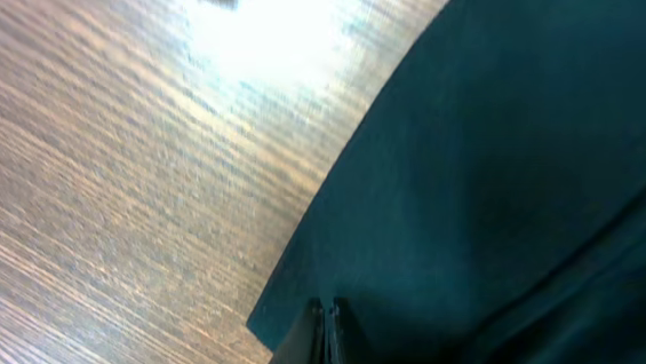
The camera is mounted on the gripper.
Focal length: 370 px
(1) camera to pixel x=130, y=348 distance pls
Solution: approximately 13.9 cm
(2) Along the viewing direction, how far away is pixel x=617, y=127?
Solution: approximately 8.6 cm
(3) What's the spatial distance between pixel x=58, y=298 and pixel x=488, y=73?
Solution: approximately 16.5 cm
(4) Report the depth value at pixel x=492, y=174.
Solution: approximately 9.4 cm
